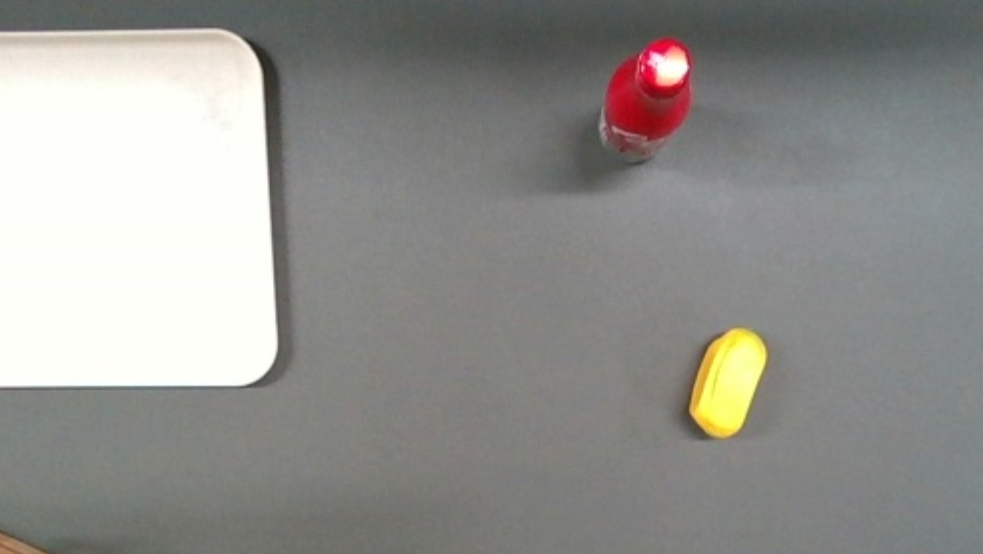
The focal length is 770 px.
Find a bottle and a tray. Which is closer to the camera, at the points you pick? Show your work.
Bottle: at (648, 99), depth ≈ 43.5 cm
Tray: at (80, 209), depth ≈ 58.2 cm
Comparison: 43.5 < 58.2
Closer: bottle
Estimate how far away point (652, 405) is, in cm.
60.3
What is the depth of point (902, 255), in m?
0.587
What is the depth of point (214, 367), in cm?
59.8
